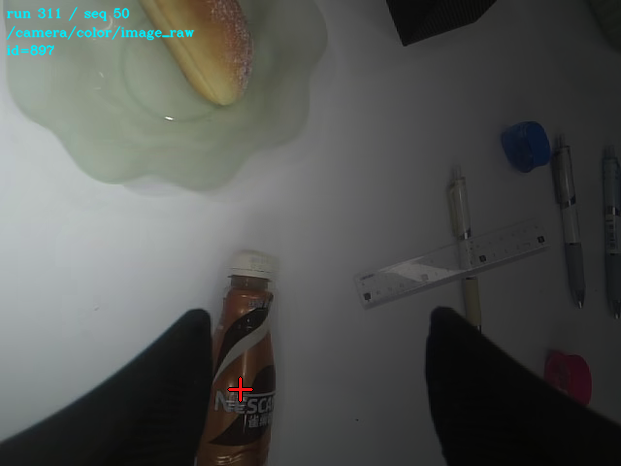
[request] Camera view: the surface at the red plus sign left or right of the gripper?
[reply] Left
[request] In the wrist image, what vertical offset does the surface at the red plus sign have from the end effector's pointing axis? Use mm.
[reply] Down by 152 mm
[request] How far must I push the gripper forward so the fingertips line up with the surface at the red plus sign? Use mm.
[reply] 159 mm
